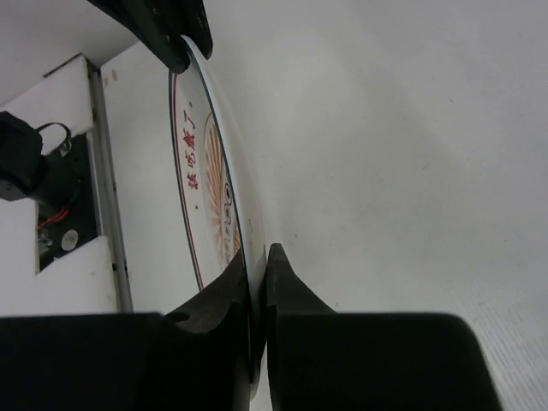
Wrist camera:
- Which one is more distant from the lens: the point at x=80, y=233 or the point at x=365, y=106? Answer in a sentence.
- As for the point at x=80, y=233 and the point at x=365, y=106, the farther away is the point at x=80, y=233.
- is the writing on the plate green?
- No, it's red.
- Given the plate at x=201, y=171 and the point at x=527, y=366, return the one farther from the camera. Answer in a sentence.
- Of the plate at x=201, y=171 and the point at x=527, y=366, the one farther from the camera is the point at x=527, y=366.
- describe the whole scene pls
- A white plate with a dark rim and red and orange decoration is seen nearly edge-on, held upright between black gripper fingers over a pale surface. At the left there's a metal strip, a dark opening with some red wiring, and a black device with a cable. The rest of the view is mostly plain off-white surface.
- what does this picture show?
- A wrist-camera view of black gripper fingers holding a decorated white plate on edge over a pale surface.
